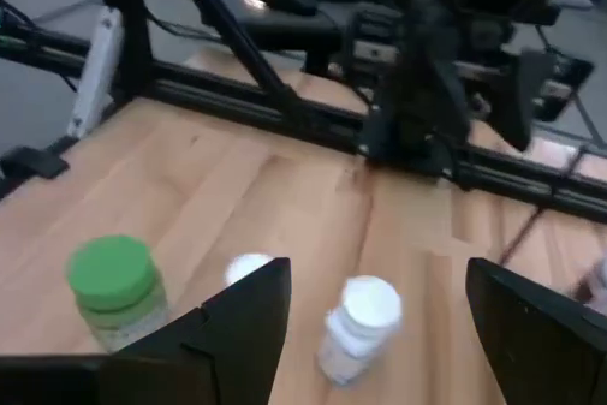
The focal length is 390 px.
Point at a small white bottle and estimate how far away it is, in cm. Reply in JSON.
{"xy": [364, 321], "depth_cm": 24.4}
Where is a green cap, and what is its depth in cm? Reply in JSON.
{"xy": [113, 277], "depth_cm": 22.1}
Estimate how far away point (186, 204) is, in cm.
39.5
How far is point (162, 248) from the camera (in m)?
0.353
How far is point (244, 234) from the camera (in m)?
0.381
